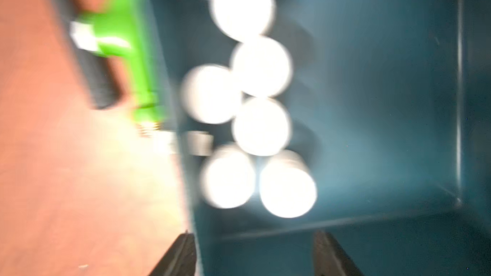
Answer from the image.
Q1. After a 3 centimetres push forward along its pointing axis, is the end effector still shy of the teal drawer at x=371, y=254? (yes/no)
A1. Yes

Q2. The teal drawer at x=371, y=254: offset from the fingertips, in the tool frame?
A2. Right 7.8 centimetres, down 7.1 centimetres, forward 4.8 centimetres

